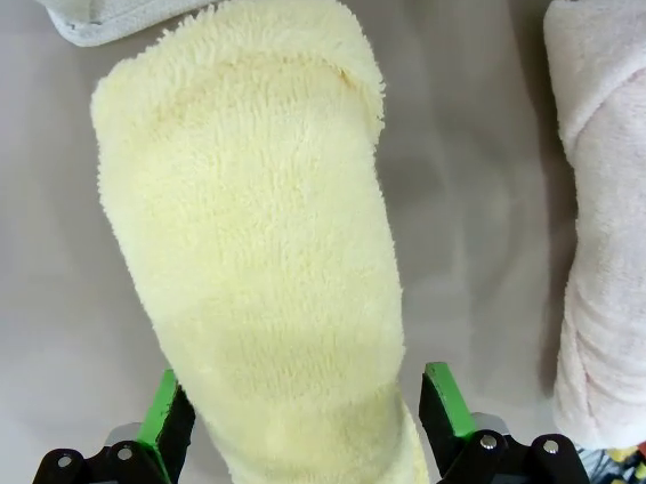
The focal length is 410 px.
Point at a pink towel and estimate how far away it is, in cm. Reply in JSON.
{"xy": [608, 242], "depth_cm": 12.2}
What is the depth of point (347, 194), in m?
0.09
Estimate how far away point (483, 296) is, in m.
0.18
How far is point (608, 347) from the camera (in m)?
0.14
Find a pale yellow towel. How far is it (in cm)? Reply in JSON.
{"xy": [256, 266], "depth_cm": 9.1}
